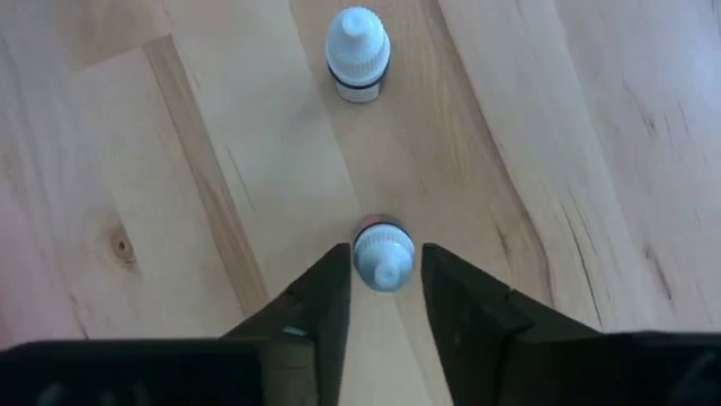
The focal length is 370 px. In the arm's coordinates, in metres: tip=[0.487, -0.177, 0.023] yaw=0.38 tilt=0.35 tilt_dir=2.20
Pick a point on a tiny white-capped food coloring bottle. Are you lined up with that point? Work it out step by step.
Tiny white-capped food coloring bottle: pixel (383, 257)
Where the gripper would land: (394, 266)
Error right in the picture ~ -0.003 m
Error up in the picture ~ 0.004 m
Picture right, in the arm's axes = (cos(yaw), sin(yaw)) = (cos(0.38), sin(0.38)) = (0.929, 0.371)
Picture up, in the arm's axes = (-sin(yaw), cos(yaw)) = (-0.371, 0.929)
Move = error right * picture right + error up * picture up = -0.003 * (0.929, 0.371) + 0.004 * (-0.371, 0.929) = (-0.004, 0.003) m
Target = tip + move = (0.487, -0.177) + (-0.004, 0.003) = (0.483, -0.174) m
Length of the move = sqrt((-0.004)**2 + 0.003**2) = 0.005 m
Lined up (within 0.02 m)? 0.005 < 0.02, so yes
